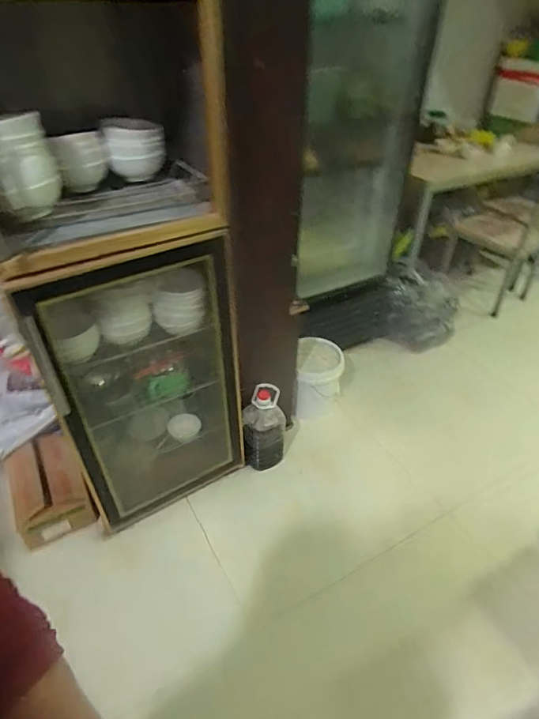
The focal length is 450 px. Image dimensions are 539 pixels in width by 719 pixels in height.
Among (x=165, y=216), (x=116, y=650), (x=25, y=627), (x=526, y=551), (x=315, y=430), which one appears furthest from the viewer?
(x=315, y=430)

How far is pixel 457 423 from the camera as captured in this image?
2.12m

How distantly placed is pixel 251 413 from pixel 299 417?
32.7cm

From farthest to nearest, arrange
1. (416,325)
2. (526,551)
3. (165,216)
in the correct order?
(416,325)
(526,551)
(165,216)

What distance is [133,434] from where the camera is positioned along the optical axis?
1618mm

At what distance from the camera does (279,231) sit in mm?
1461

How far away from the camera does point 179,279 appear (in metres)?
1.15

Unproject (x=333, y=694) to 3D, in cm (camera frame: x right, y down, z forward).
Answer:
(17.7, 92.1, 123.0)

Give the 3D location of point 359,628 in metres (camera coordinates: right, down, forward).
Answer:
(0.271, 0.805, 1.339)

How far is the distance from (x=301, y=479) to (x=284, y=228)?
0.95m

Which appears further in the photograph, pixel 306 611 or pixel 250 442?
pixel 250 442

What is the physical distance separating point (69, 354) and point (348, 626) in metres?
1.13

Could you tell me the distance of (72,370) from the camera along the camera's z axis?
1206 mm

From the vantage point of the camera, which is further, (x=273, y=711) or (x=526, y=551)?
(x=526, y=551)

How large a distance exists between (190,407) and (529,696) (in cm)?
125.0

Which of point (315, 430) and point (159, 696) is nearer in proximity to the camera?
point (159, 696)

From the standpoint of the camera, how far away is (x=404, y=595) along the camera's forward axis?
1381 mm

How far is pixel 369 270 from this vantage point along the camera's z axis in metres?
2.09

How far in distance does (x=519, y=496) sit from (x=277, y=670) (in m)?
1.09

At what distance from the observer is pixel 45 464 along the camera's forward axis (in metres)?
1.54

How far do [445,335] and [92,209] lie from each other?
1985mm

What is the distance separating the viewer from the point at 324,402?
6.278ft

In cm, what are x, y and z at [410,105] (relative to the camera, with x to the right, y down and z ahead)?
(58.8, -105.9, 186.7)
